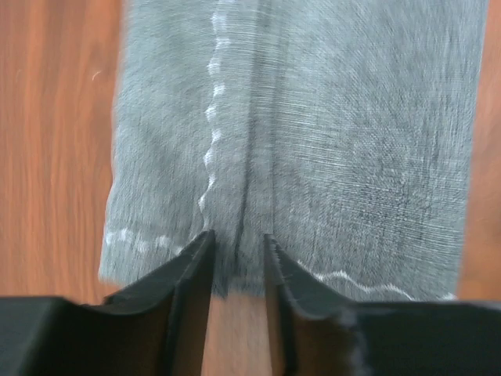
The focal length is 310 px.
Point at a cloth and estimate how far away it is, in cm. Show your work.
Position in the image: (308, 121)
Opposite edges: (116, 124), (469, 158)
Size in pixels = sqrt((469 - 116)^2 + (158 - 124)^2) = 355 px
Physical size: about 18.2 cm
Distance = focal length * physical size / size in pixels = 310 * 18.2 / 355 = 15.9 cm
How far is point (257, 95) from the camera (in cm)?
15.7
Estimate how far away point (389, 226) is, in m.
0.146
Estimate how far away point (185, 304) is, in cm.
8.8
